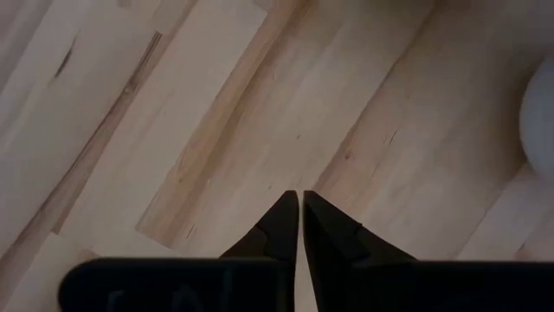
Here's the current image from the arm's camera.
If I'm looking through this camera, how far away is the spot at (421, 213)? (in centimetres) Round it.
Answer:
22
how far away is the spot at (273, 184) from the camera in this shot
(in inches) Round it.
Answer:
8
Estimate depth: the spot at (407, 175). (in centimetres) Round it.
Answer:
21
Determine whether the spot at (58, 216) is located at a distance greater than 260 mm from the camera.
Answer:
nope
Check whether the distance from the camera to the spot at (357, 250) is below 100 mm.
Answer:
yep
